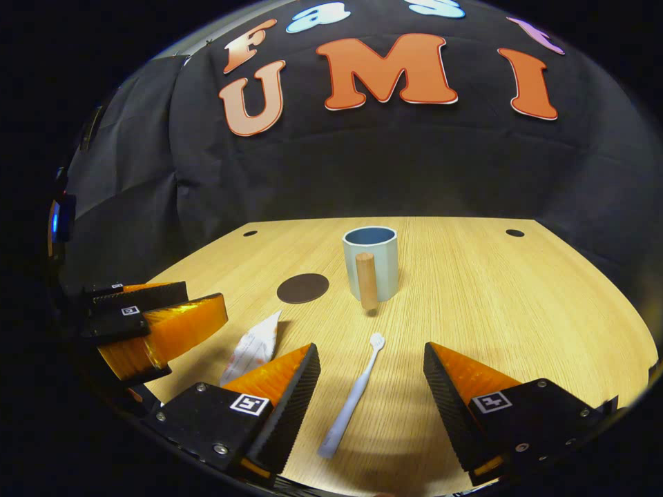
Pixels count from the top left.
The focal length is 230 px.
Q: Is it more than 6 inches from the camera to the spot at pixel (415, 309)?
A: yes
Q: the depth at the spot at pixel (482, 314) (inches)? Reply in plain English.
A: Seen from the camera, the spot at pixel (482, 314) lies at a depth of 8.5 inches.
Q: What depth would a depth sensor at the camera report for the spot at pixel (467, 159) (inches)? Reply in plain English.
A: From where the picture was taken, the spot at pixel (467, 159) is about 18.2 inches away.
